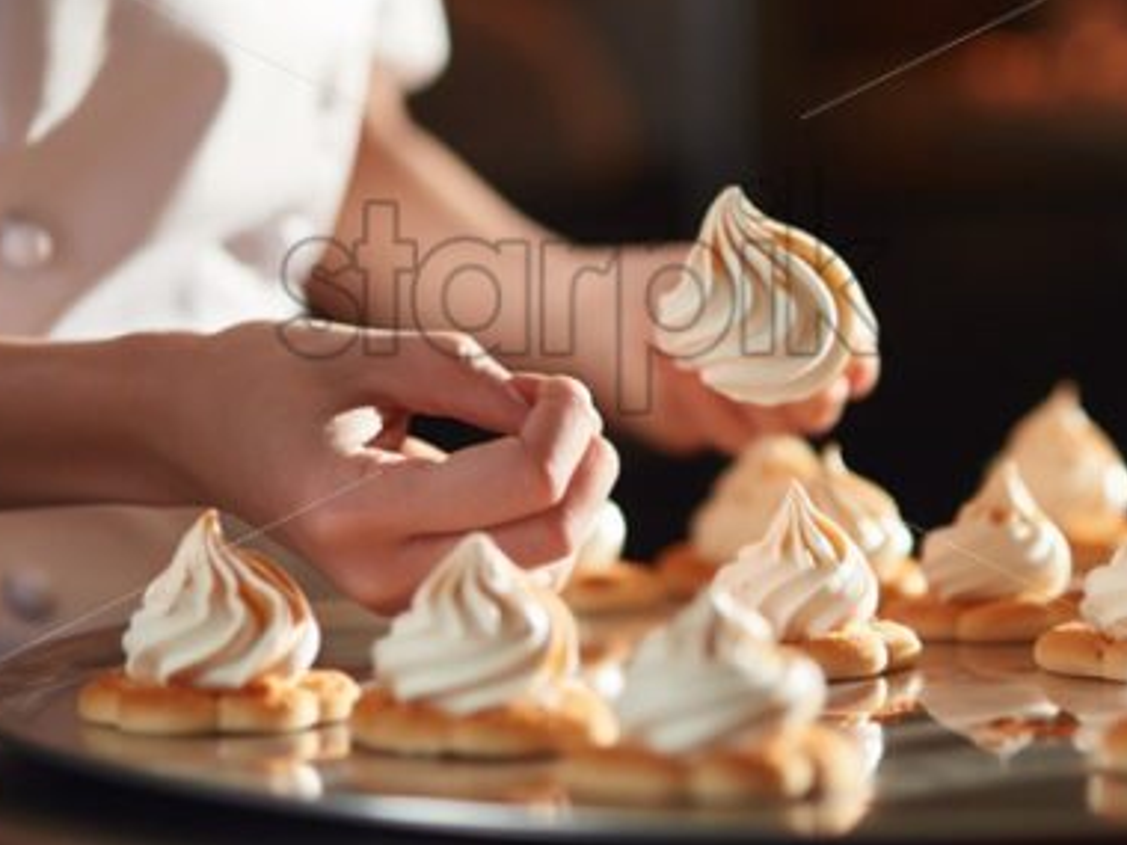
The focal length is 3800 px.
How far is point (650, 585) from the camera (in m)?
1.256
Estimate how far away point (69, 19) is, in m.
1.199
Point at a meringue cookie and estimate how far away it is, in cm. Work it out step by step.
Pixel: (763, 309)
Endpoints: (689, 262), (849, 363)
Span in pixels = √((849 - 689)² + (363 - 262)²) = 189 px
Real span ≈ 5.9 cm
Distance from the camera = focal length × real span / span in pixels = 3800 × 5.9 / 189 = 118.6 cm
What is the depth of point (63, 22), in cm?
119.7
